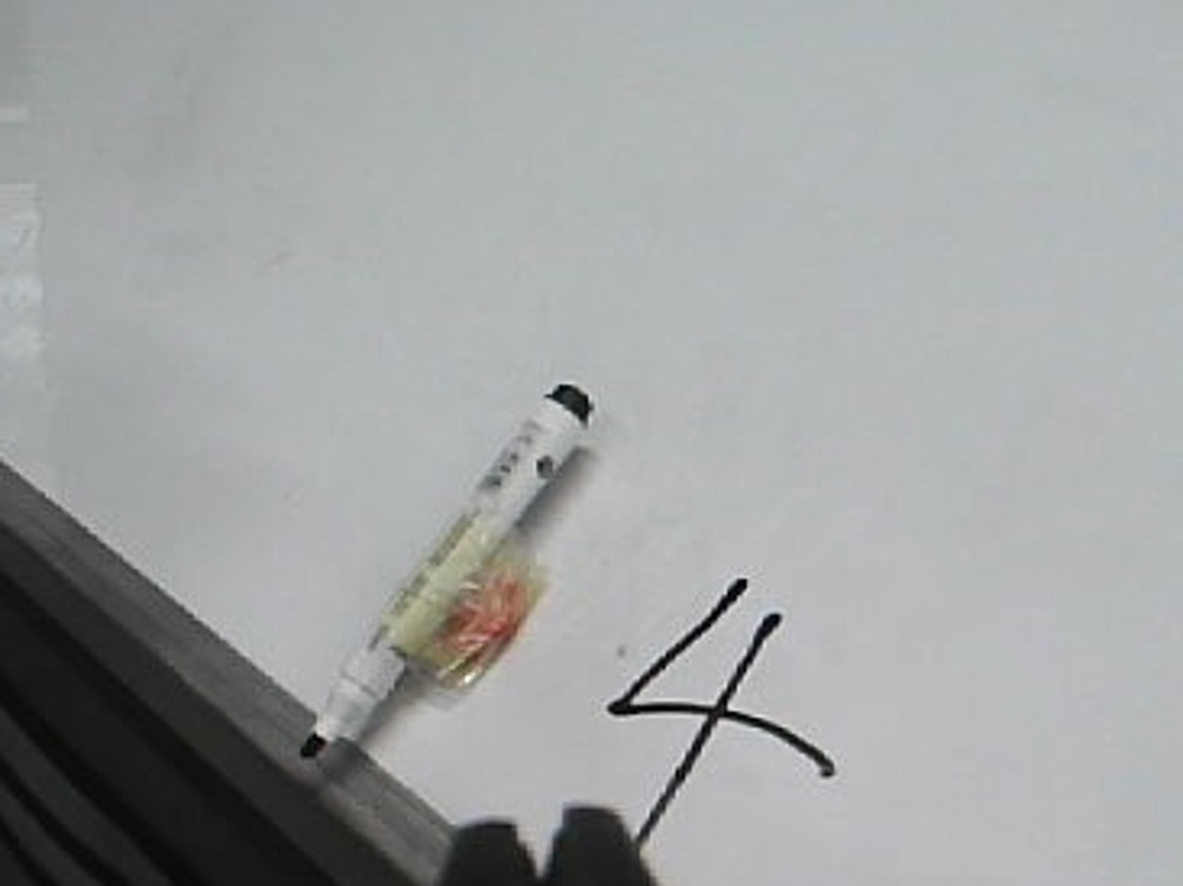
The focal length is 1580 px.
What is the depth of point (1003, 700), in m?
0.36
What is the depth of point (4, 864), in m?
0.85
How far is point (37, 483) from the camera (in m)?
0.63
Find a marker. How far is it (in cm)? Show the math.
Pixel: (547, 441)
Endpoints: (308, 755), (582, 391)
Size in the image = sqrt((582 - 308)**2 + (755 - 391)**2) = 456 px
Real size ~ 13.1 cm
Depth = focal length * real size / size in the image = 1580 * 13.1 / 456 = 45.4 cm
